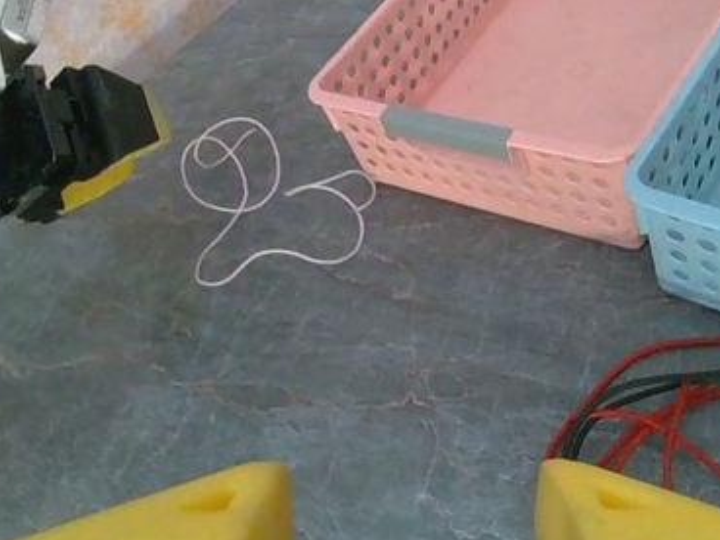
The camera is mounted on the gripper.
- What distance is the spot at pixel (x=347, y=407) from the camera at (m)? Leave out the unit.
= 0.406
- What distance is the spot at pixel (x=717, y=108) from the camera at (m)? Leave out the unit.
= 0.373
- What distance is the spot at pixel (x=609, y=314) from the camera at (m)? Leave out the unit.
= 0.384
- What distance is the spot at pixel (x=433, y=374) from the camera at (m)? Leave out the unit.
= 0.400
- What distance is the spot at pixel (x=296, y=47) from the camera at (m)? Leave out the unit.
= 0.655
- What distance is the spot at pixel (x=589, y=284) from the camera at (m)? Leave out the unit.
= 0.399
